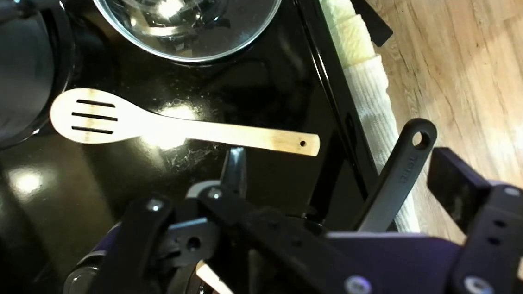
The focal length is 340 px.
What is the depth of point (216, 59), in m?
0.364
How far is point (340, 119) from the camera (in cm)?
41.2
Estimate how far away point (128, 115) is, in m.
0.380
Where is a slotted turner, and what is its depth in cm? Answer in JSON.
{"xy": [95, 118], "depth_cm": 37.8}
